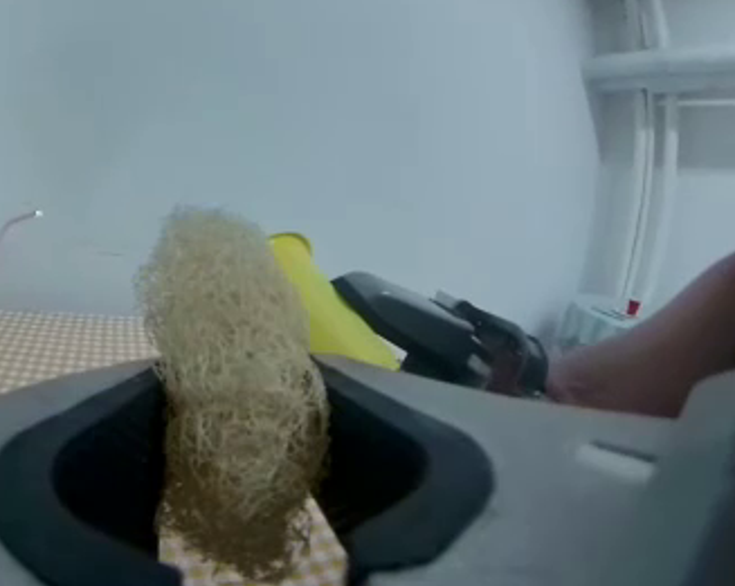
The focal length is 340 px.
the depth at the cup at (329, 301), in inches?
6.1 inches

What's the range from the camera to the spot at (392, 12), in inches?
31.0 inches

How far is the spot at (383, 200) from where the picture was taken, in inches?
37.6 inches

Which of these is closer to the viewer: the spot at (318, 445) or the spot at (457, 234)?
the spot at (318, 445)

The spot at (340, 66) is how far from the camera, in inches?
29.6 inches

How far away does the spot at (329, 443) sit from the point where this was shot, in inches?
4.2 inches

Give the 3D distance separating the cup at (329, 301) and the spot at (340, 66). Answer in inches.
32.6 inches

